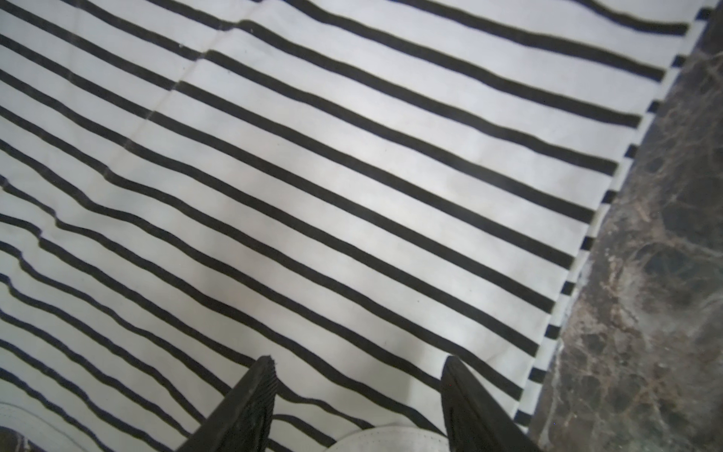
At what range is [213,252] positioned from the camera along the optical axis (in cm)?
13.6

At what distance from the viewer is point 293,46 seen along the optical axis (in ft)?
0.413

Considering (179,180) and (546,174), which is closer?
(546,174)

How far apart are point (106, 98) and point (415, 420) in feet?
0.765

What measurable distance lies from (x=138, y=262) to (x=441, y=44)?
0.192 meters

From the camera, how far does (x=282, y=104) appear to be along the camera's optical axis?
128 millimetres

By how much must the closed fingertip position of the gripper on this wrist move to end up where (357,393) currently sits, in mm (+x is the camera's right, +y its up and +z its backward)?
(0, -28, -31)

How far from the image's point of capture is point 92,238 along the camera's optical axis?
0.487ft

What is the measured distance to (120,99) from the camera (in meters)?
0.142

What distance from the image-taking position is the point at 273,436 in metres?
0.134

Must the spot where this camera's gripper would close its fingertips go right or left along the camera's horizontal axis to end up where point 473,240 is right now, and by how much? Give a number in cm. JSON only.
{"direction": "right", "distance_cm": 5.2}

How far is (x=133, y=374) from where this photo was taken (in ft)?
0.482

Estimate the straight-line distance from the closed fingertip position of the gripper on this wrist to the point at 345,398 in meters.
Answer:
0.046

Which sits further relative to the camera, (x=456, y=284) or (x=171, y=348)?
(x=171, y=348)

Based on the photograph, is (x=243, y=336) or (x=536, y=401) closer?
(x=536, y=401)

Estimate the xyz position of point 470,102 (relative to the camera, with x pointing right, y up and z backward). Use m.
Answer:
(0.051, 0.052, -0.114)

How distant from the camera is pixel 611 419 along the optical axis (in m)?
0.110

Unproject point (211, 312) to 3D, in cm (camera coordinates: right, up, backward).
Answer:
(-8.0, -4.4, -13.8)

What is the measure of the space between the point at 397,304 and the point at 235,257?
3.42 inches

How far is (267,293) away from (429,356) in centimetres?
8.6

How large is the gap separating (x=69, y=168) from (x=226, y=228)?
4.24 inches

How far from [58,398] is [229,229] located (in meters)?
0.154

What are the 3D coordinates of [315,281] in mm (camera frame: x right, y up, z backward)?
(-22, -26, -128)

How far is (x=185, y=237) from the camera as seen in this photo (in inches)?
5.47

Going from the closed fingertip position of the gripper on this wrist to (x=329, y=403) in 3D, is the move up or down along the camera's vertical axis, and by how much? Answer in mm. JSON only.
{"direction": "down", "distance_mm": 35}
